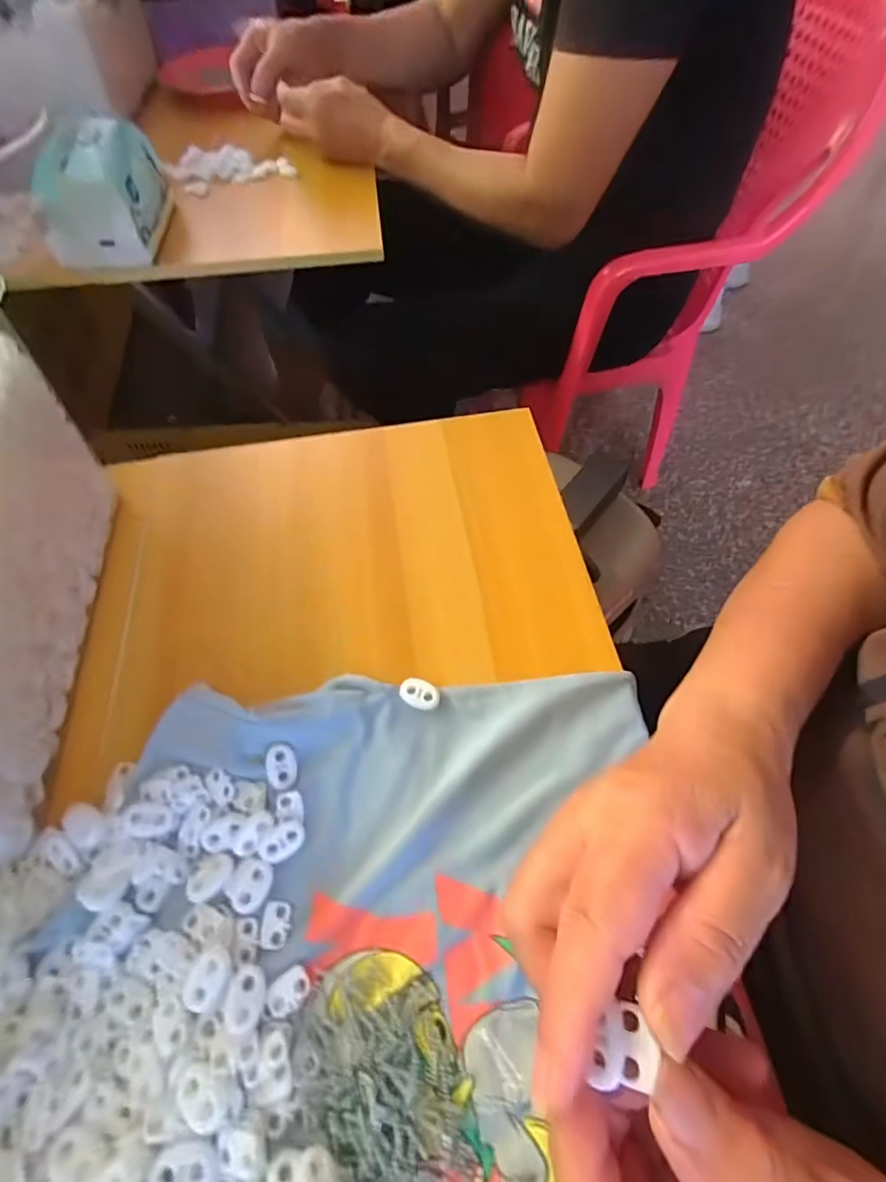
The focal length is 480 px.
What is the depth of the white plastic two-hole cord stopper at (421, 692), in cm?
26.9
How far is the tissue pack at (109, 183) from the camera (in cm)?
50.1
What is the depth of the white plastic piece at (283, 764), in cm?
24.9
